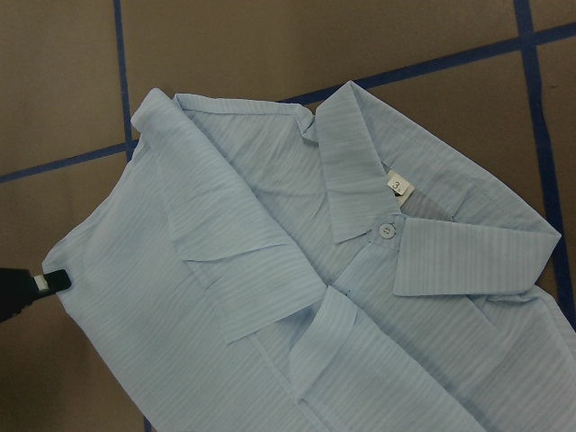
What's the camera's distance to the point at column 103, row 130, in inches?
18.8 inches
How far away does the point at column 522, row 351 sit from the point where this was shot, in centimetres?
29.9 centimetres
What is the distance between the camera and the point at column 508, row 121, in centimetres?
30.9 centimetres
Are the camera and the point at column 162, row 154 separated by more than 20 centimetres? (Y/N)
Y
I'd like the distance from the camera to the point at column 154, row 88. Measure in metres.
0.430 metres
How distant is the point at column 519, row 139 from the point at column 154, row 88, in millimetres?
341 millimetres
